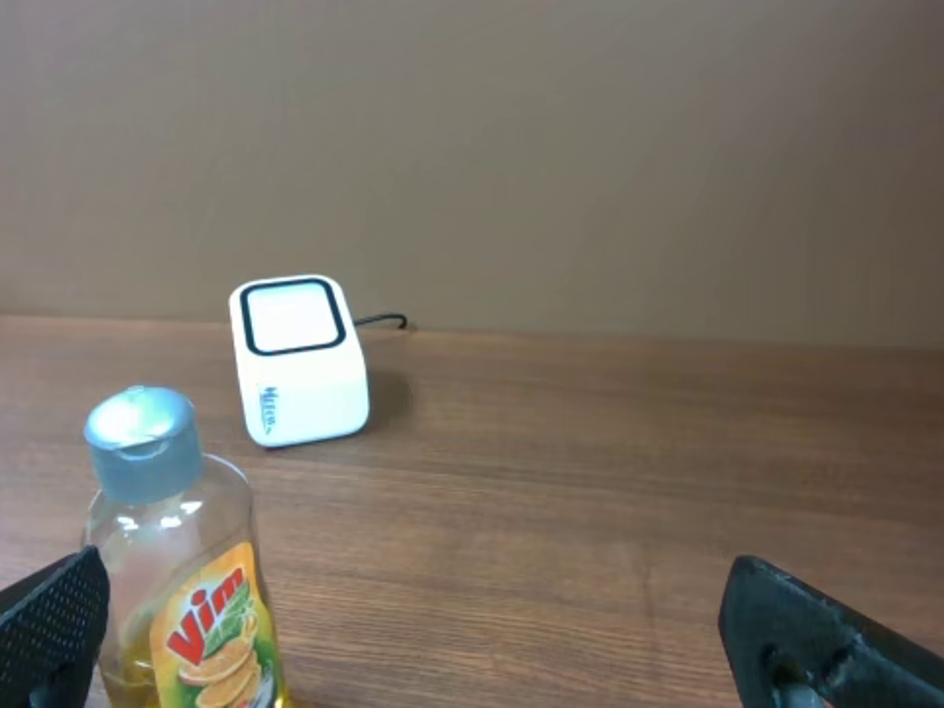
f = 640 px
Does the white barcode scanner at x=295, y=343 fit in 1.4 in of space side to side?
no
